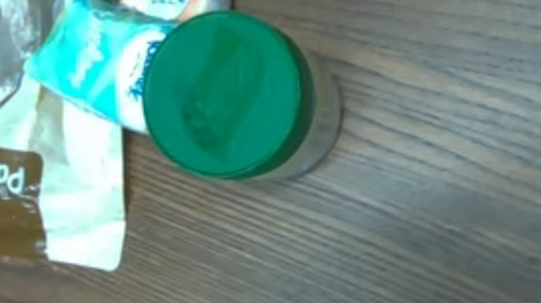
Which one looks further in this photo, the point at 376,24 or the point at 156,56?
the point at 376,24

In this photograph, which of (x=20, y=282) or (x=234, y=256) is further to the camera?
(x=20, y=282)

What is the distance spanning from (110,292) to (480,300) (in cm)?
18.6

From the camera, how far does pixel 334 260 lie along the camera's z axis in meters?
0.318

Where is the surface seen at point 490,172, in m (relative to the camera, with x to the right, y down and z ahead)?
(0.100, 0.009, 0.299)

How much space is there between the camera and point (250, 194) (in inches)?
13.05

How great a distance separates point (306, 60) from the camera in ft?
0.858

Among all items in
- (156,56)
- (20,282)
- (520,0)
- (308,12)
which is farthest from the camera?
(20,282)

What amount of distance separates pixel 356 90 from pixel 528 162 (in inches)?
3.34

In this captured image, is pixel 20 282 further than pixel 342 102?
Yes

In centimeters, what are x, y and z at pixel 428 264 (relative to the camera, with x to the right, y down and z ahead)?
(7.2, 5.1, 30.6)

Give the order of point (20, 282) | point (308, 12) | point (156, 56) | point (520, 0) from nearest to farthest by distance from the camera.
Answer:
point (156, 56) < point (520, 0) < point (308, 12) < point (20, 282)

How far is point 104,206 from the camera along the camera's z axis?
345 millimetres

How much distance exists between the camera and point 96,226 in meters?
0.350

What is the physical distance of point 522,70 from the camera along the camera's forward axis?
0.971 ft

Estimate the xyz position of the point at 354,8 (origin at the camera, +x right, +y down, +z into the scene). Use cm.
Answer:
(4.2, -7.2, 31.9)

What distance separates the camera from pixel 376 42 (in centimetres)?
31.5

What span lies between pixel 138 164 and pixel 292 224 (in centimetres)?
9.0

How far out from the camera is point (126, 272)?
1.148ft

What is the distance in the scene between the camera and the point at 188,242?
34.0cm

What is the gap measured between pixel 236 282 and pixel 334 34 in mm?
133

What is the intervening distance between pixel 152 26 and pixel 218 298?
0.139 m

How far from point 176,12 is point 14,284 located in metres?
0.179
